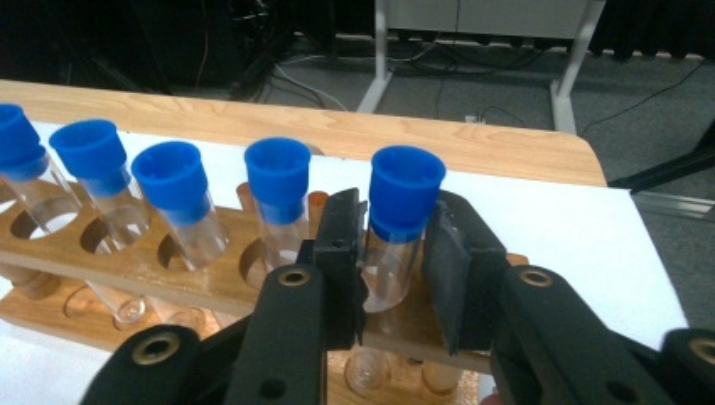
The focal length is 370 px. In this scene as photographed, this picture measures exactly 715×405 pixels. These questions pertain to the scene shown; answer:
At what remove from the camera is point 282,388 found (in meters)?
0.046

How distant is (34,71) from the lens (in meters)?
1.240

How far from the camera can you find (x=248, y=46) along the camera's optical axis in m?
1.651

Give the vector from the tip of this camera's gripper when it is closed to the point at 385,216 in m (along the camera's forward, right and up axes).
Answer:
(-0.038, -0.003, 0.004)

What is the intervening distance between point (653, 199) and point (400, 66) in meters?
1.159

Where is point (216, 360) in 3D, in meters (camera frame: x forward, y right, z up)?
(0.060, -0.023, -0.026)

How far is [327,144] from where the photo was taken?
13.16 inches

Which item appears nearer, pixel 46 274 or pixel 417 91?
pixel 46 274

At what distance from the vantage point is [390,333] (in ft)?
0.274

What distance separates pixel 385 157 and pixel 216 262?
0.069 m

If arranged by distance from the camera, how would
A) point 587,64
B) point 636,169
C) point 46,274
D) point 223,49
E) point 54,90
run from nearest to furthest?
point 46,274 → point 54,90 → point 636,169 → point 223,49 → point 587,64

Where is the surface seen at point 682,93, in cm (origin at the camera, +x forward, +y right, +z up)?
(152.4, 136.1, 45.3)

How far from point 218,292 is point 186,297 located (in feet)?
0.042

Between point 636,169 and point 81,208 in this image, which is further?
point 636,169

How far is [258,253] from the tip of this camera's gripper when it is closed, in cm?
4.4

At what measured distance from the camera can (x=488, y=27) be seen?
4.655 ft

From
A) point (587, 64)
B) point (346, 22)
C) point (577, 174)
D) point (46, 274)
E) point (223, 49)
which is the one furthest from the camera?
point (346, 22)

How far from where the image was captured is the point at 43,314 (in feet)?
0.602

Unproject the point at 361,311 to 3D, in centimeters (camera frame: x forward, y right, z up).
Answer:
(8.2, 0.1, -2.5)

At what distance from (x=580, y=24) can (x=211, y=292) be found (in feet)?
5.262

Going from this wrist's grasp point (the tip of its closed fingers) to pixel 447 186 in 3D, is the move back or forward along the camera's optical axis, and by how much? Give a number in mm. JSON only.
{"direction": "forward", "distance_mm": 148}

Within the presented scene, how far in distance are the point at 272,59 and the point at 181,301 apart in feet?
6.179

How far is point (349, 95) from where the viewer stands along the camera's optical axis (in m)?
1.632

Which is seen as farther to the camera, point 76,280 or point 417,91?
point 417,91

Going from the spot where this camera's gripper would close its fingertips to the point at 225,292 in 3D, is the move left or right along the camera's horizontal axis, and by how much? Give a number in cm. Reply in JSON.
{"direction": "left", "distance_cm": 4.8}

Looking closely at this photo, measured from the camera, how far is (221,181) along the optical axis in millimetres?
272

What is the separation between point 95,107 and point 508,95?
152.4 centimetres
